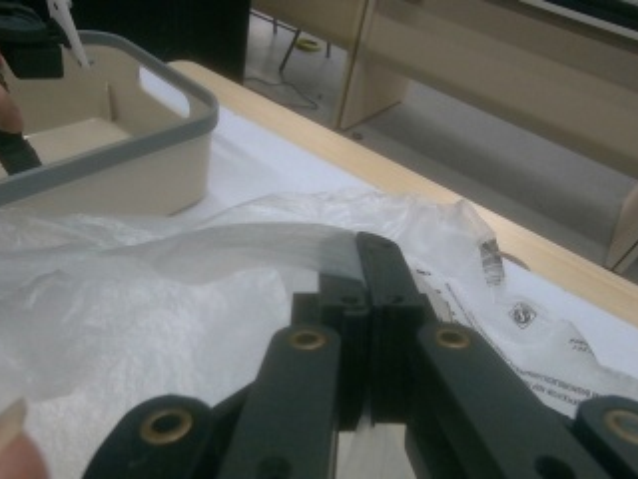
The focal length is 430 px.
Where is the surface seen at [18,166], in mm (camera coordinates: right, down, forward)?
(-198, -48, 283)

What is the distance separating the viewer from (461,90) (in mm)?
1573

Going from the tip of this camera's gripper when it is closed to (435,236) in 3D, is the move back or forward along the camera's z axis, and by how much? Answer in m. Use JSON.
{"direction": "forward", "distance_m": 0.221}

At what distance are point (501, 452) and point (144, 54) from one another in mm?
446

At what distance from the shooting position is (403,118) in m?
2.16

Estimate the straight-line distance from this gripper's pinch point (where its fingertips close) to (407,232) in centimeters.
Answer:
22.7

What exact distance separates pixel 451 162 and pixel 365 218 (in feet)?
5.70

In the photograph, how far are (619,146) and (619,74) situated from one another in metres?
0.23

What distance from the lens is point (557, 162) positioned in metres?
2.12

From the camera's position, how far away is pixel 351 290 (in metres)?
0.09

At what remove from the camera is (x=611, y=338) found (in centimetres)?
36.1

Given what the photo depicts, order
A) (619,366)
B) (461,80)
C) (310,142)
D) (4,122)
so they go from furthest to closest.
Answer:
1. (461,80)
2. (310,142)
3. (619,366)
4. (4,122)

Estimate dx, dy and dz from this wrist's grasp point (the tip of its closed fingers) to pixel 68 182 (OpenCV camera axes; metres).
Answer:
(-0.168, -0.043, 0.163)

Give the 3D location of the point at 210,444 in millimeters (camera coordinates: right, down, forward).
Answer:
(-13, 25, 53)

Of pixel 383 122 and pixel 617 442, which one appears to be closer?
pixel 617 442

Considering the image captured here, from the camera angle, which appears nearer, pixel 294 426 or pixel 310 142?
pixel 294 426

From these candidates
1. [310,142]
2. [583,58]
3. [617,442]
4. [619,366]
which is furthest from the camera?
[583,58]

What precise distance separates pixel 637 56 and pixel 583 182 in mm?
904

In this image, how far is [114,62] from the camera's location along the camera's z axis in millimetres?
429

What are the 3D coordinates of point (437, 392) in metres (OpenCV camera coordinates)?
(0.017, 0.022, 0.062)

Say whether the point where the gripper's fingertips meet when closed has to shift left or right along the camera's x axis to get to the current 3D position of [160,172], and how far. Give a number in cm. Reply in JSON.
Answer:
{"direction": "left", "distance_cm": 13.1}

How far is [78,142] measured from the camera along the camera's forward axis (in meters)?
0.43

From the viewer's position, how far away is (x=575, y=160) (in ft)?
7.14

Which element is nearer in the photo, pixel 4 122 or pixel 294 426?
pixel 294 426

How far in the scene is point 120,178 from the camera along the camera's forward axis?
12.10 inches

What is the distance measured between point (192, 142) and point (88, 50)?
18.1cm

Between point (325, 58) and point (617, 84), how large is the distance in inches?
64.20
